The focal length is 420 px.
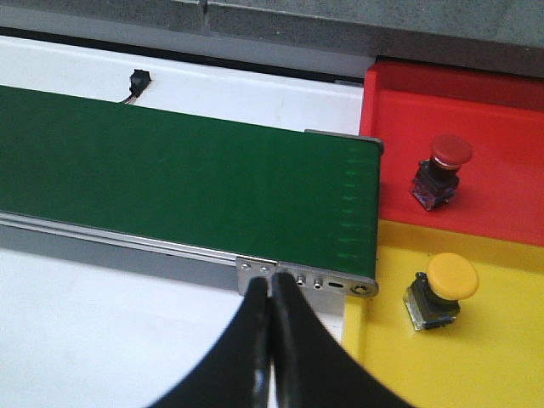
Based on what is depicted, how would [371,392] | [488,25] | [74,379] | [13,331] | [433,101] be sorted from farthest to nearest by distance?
[433,101] → [488,25] → [13,331] → [74,379] → [371,392]

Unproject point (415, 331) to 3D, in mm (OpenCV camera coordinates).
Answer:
(127, 119, 367)

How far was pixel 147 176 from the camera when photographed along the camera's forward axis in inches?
14.95

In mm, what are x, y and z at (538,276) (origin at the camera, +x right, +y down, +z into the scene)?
(253, 78, 398)

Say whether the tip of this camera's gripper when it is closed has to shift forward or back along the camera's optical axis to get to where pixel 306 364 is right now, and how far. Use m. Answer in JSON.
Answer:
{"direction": "back", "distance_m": 0.045}

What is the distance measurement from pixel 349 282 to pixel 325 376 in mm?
264

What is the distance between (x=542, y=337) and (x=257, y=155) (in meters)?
0.296

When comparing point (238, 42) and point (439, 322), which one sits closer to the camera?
point (439, 322)

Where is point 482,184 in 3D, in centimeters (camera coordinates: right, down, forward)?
(23.6, -1.1, 46.7)

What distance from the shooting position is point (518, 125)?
0.525 meters

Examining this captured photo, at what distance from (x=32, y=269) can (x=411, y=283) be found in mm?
357

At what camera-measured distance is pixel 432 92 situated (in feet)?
1.799

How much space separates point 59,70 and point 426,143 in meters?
0.494

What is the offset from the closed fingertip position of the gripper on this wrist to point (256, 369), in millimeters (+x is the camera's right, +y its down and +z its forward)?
(-5, -2, -45)

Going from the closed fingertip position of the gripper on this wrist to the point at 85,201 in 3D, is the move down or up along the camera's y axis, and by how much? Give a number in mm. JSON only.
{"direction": "up", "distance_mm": 25}

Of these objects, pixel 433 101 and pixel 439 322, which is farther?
pixel 433 101

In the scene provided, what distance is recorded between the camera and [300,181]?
38.0 cm

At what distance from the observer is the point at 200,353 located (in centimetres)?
35.5

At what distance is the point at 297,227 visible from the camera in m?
0.350

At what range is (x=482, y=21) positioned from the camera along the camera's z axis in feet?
1.629

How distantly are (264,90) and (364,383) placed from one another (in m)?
0.523

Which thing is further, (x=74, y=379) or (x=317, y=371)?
(x=74, y=379)

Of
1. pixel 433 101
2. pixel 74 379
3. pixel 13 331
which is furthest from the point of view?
pixel 433 101

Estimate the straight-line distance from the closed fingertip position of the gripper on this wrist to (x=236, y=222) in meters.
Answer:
0.238

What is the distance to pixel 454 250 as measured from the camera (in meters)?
0.404

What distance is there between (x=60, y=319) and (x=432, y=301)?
0.316 m

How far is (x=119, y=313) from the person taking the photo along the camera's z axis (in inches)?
14.74
